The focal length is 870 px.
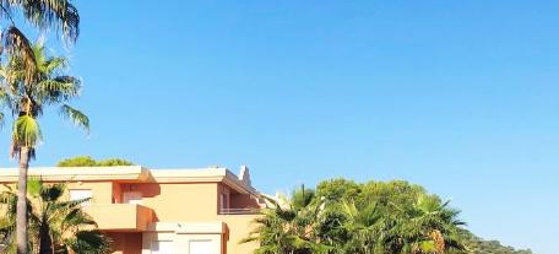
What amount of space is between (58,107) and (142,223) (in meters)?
17.0

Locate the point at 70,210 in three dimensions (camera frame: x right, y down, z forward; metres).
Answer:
(-7.84, 3.12, 31.80)

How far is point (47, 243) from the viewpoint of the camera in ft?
98.4

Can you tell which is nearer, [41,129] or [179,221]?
[41,129]

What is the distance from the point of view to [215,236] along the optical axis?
4328cm

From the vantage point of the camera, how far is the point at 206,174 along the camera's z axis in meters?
44.1

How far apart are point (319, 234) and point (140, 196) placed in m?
11.7

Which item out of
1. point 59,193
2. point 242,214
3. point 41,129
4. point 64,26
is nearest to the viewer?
point 64,26

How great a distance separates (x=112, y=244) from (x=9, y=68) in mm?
21881

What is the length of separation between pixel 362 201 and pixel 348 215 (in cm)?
1339

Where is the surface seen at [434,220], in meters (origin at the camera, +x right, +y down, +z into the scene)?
(6.74, 4.10, 38.47)

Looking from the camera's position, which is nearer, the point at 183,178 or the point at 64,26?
the point at 64,26

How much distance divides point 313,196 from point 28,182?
12.8m

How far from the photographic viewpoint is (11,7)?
62.9ft

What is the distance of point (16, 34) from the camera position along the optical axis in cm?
1951

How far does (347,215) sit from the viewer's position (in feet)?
126

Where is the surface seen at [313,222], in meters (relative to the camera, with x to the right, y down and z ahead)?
(1.44, 4.14, 37.46)

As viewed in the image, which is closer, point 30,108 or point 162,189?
point 30,108

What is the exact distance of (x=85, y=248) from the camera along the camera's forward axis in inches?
1436

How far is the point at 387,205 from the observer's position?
159 ft

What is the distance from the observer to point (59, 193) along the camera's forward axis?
101ft

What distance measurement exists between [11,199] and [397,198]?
97.7 ft

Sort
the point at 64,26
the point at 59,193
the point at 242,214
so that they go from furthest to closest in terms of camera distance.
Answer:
the point at 242,214
the point at 59,193
the point at 64,26
